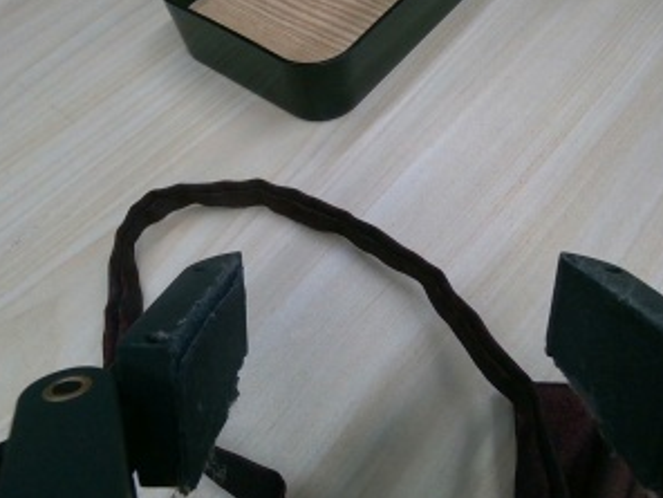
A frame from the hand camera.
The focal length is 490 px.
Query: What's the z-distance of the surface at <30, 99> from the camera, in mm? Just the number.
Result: 227
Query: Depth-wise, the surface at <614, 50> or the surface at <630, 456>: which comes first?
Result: surface at <630, 456>
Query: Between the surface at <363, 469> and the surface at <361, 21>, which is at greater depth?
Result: surface at <361, 21>
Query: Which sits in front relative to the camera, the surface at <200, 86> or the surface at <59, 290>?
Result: surface at <59, 290>
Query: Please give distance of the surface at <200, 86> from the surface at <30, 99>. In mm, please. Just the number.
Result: 79
